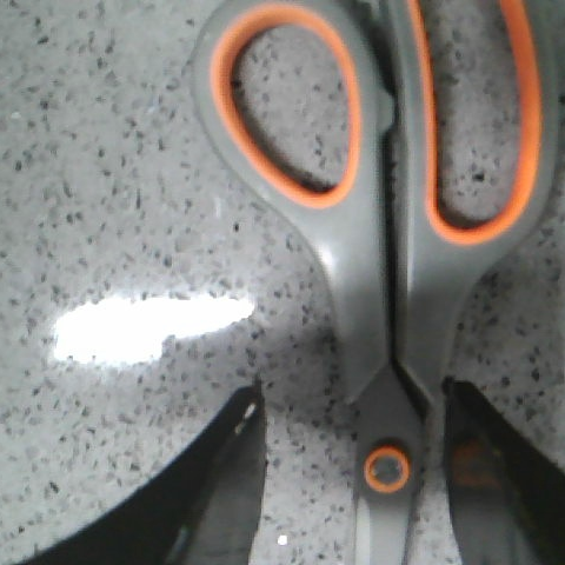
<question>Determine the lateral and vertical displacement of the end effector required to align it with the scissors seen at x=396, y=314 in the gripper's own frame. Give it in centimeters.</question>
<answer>right: 0.9 centimeters, up: 1.4 centimeters</answer>
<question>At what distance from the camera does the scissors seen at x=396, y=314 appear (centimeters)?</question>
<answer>13.5 centimeters</answer>
